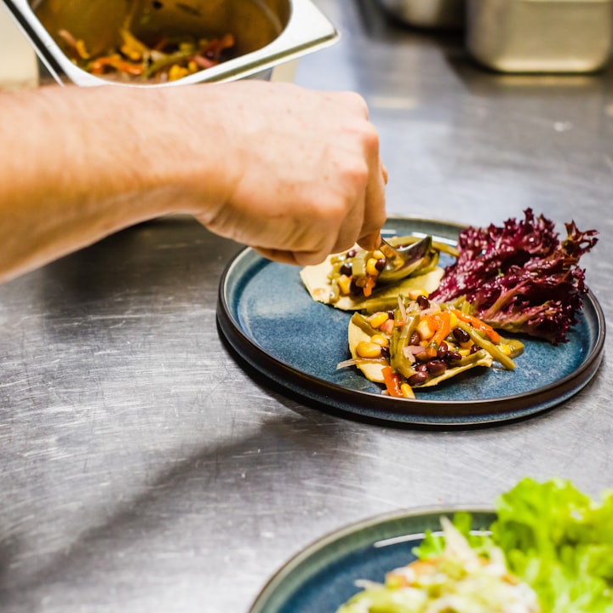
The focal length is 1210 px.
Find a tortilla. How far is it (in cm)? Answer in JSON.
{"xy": [379, 363], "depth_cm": 81.4}
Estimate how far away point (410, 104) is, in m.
1.254
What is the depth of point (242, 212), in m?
0.718
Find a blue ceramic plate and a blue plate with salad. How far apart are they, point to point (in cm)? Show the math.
Blue ceramic plate: at (322, 345), depth ≈ 84.5 cm
Blue plate with salad: at (493, 298), depth ≈ 87.4 cm
Offset in the image plane ≈ 13.1 cm
Depth offset = 87.4 − 84.5 = 2.9 cm
Straight-line distance = √(offset in the image plane² + depth offset²) = √(13.1² + 2.9²) = 13.4 cm
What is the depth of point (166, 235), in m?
0.989
